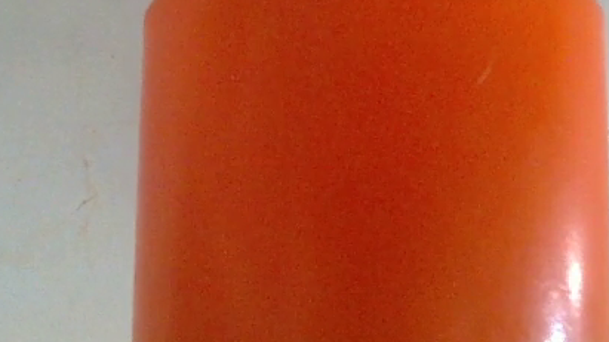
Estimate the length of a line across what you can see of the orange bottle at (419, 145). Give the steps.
Actual span ≈ 5.3 cm
Edges: (141, 145), (606, 145)
Span in pixels = 606 − 141 = 465 px
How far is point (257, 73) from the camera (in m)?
0.06
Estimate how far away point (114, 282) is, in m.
0.18
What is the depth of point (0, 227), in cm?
17.6
